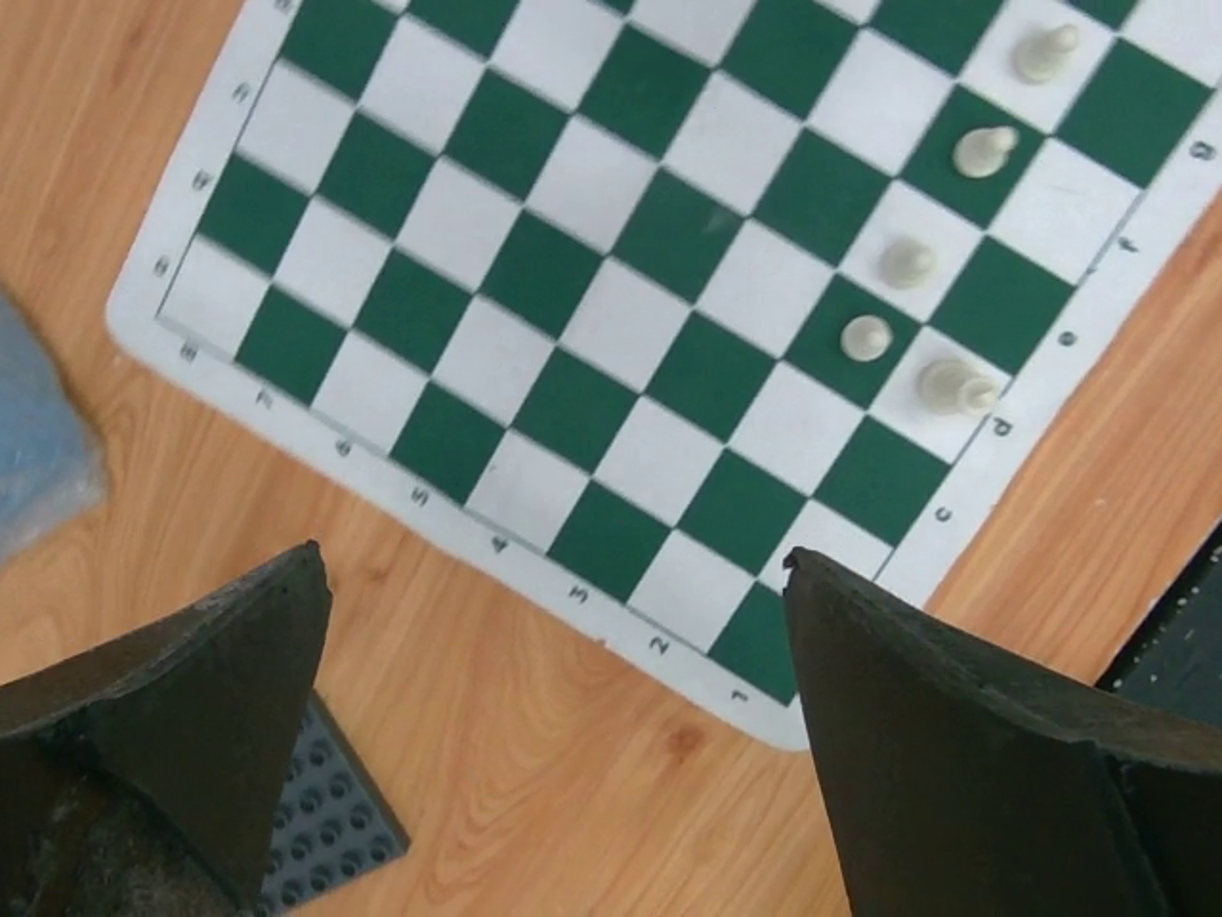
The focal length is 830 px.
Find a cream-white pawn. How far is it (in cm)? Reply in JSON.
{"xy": [955, 386], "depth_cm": 29.4}
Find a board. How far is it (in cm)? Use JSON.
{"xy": [527, 214], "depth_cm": 30.8}
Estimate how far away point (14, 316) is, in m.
0.333
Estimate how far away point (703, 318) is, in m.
0.305
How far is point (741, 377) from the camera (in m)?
0.306
